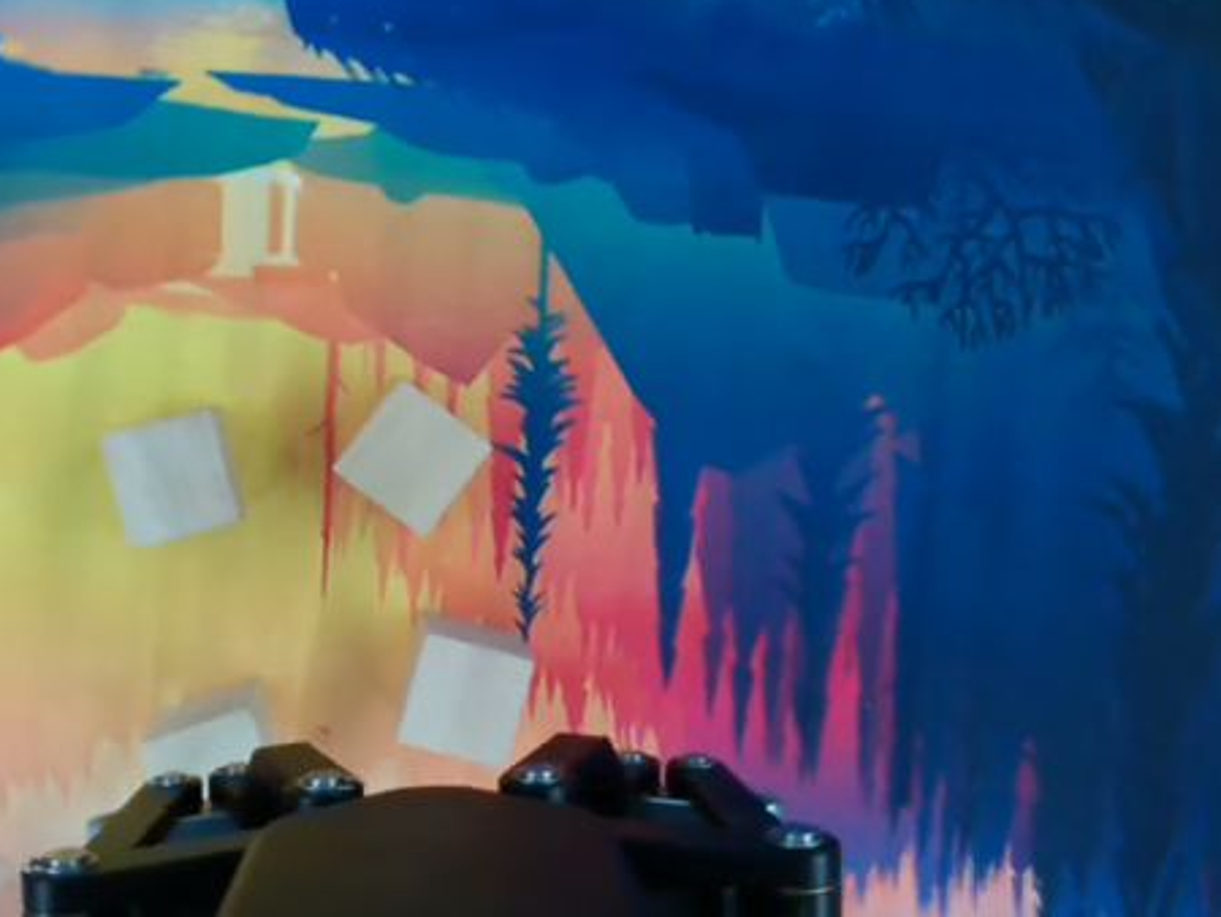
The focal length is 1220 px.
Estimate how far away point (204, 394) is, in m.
0.34
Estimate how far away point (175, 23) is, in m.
0.33
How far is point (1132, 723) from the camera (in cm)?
36.8
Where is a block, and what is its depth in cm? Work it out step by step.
Location: (413, 457)
Edge pixels: (368, 424), (459, 493)
Span in pixels = √((459 − 368)² + (493 − 424)²) = 114 px
Actual span ≈ 3.0 cm
Depth = focal length × actual span / span in pixels = 1220 × 3.0 / 114 = 32.1 cm
